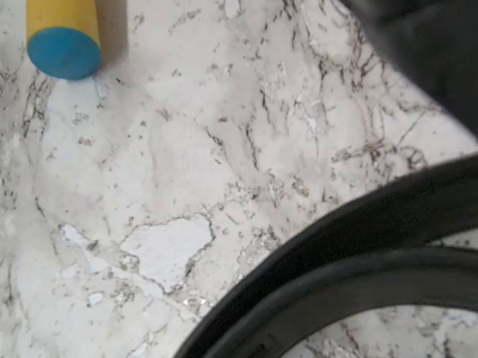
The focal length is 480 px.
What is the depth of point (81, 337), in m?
0.15
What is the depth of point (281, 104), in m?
0.16
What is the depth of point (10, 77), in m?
0.20
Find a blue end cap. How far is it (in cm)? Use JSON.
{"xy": [65, 54], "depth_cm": 17.5}
